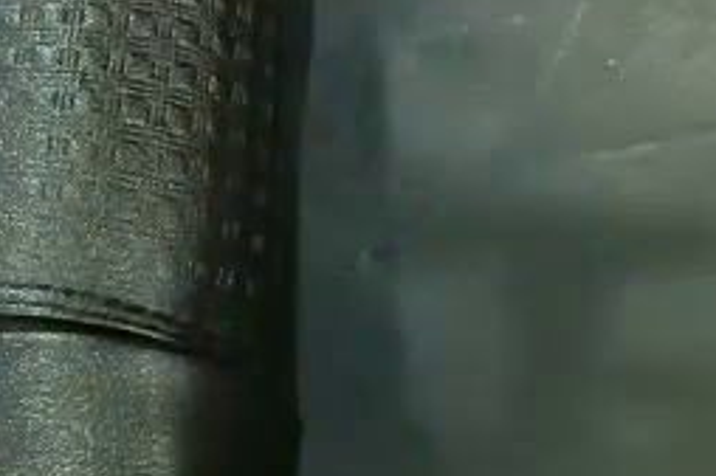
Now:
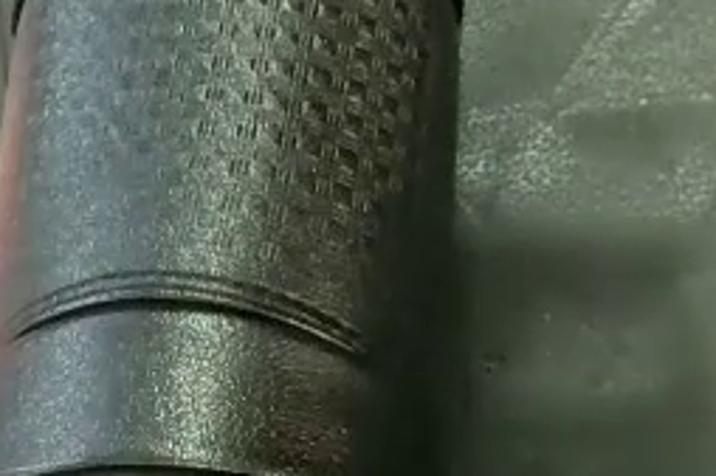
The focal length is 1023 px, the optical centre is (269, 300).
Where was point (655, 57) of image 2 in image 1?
out of view
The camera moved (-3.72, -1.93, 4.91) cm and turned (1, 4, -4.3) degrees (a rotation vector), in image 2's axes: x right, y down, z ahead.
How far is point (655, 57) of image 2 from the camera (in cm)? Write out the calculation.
Same point in image 1: out of view, so can't triangulate
Depth by eye ≈ 18.2 cm
